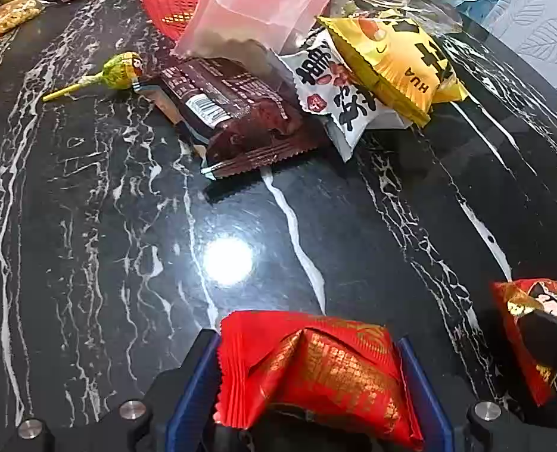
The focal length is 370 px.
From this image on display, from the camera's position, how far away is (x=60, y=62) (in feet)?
0.81

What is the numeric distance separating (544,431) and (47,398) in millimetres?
158

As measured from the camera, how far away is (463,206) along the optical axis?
17.8 cm

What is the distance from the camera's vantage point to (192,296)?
0.14m

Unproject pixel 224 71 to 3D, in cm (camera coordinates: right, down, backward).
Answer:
(-3.1, -8.7, -19.2)

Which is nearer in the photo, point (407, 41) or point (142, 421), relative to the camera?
point (142, 421)

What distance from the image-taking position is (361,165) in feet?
0.62

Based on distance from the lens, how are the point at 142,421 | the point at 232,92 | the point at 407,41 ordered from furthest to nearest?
1. the point at 232,92
2. the point at 407,41
3. the point at 142,421

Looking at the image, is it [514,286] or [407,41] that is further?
[407,41]

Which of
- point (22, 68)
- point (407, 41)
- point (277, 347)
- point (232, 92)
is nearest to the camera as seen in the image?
point (277, 347)

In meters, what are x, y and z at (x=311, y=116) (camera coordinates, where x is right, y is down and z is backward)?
(0.016, -0.056, -0.182)

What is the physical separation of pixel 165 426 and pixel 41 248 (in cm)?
11.8

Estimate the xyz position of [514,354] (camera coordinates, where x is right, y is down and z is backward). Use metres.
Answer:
(0.103, 0.055, -0.129)

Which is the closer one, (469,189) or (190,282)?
(190,282)

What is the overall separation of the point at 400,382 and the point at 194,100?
0.15m

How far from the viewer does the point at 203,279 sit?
0.14 m

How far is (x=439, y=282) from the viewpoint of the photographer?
149 mm

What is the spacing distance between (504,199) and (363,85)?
0.350ft

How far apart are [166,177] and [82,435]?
13.0cm

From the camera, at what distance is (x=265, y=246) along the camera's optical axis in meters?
0.15

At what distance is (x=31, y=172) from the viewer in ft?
0.56

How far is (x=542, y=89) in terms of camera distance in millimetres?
301

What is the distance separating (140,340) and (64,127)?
149 mm
